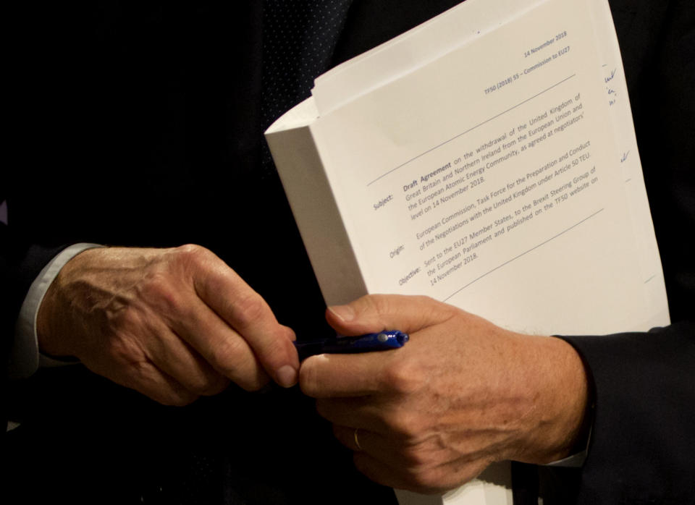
The white shirt cuff seen at (30, 313) is how far from the blue ballpoint pen seen at (352, 343)?
21.1 centimeters
the depth at the blue ballpoint pen?
42.1 centimeters
In this picture, how far from the camera is pixel (168, 338)?
45.2 centimeters
Which lies at the greater depth: pixel (425, 149) or pixel (306, 1)?
pixel (306, 1)
What's the z-distance of pixel (92, 20) from the camera?
51.5 centimeters
Estimate depth: the white shirt cuff seen at (30, 313).
52.4 centimeters
